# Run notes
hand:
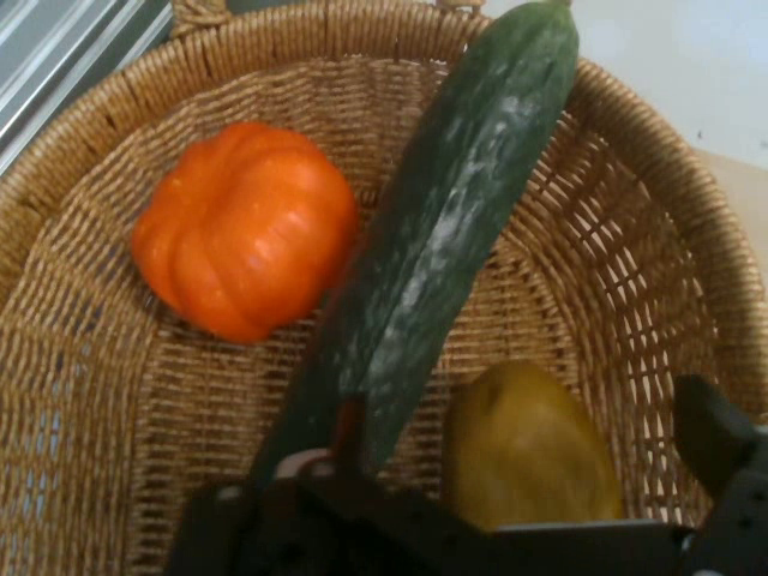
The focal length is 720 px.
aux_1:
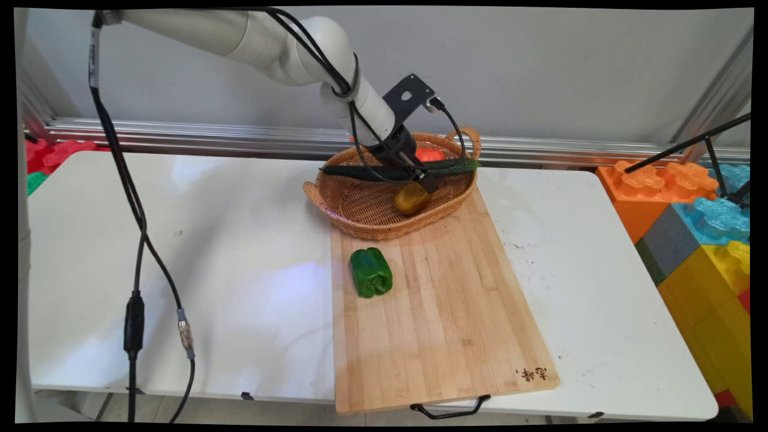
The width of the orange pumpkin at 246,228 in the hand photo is 7.6cm.
